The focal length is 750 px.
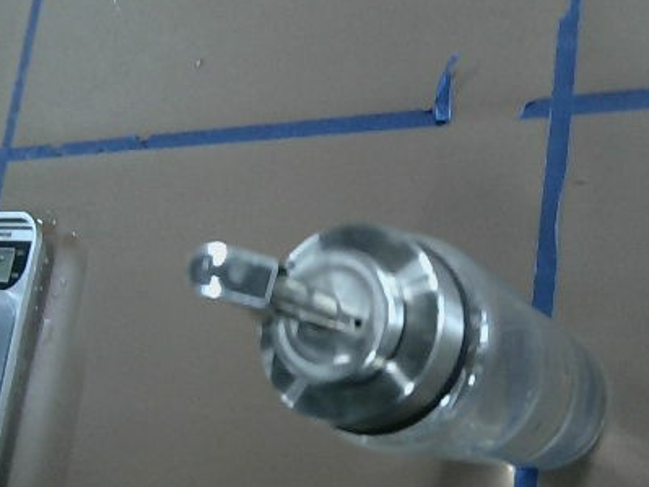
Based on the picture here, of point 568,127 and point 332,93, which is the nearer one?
point 568,127

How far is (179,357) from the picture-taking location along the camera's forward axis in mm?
422

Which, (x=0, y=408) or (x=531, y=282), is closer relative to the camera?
(x=531, y=282)

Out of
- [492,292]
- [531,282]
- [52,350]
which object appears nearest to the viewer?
[492,292]

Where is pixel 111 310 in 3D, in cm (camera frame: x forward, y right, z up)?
(45.7, -12.7, -4.0)

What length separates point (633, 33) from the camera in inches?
13.31

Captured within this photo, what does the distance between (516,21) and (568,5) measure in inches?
1.00

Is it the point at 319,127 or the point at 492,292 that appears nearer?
the point at 492,292

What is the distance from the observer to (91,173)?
0.50 metres

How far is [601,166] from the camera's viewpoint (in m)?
0.33

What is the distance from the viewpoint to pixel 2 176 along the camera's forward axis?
546 millimetres

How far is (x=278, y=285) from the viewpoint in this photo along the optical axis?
0.16 metres

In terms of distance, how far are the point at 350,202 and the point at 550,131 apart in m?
0.11

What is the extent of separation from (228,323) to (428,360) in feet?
0.82

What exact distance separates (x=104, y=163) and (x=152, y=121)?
1.69 inches

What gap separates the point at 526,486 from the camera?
0.31 meters

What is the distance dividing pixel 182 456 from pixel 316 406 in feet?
0.81

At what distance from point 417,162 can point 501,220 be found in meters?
0.06

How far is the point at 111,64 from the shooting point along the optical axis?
1.698 feet

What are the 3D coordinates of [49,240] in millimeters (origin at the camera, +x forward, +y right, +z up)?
(501, -178, 2)

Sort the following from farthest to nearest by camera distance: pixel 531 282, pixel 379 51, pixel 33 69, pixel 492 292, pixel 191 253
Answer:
1. pixel 33 69
2. pixel 191 253
3. pixel 379 51
4. pixel 531 282
5. pixel 492 292

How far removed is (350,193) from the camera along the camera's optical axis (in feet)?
1.29

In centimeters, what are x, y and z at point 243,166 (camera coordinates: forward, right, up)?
(43.5, -4.6, 4.3)
